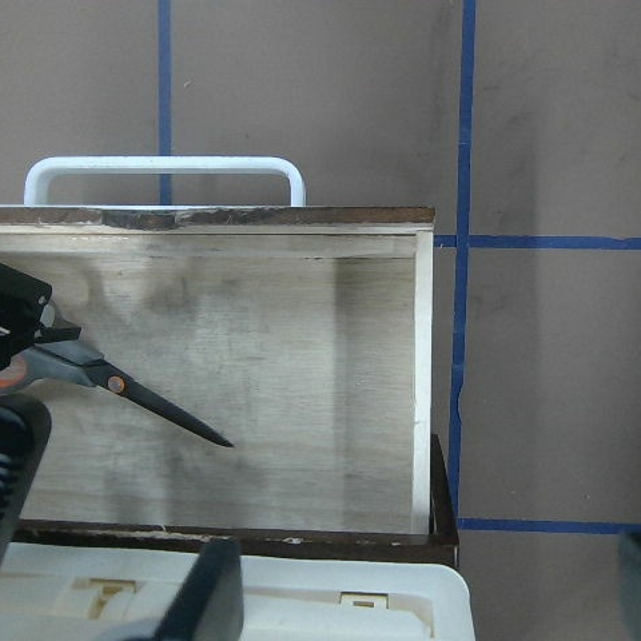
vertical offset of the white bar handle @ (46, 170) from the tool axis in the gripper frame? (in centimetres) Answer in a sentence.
The up/down move of the end effector in its own frame that lines it up with the white bar handle @ (46, 170) is 12.6 cm up.
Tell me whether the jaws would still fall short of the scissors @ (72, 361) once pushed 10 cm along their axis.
Yes.
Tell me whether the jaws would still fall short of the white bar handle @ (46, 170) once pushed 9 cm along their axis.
Yes.
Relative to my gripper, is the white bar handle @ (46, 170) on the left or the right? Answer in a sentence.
To line up with the white bar handle @ (46, 170), the gripper must shift left.
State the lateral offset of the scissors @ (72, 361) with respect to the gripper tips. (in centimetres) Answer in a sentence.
The TCP must translate sideways to align with the scissors @ (72, 361), by 19.7 cm left.
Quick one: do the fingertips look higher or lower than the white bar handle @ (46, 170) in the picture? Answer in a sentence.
In the picture, the fingertips appear lower than the white bar handle @ (46, 170).
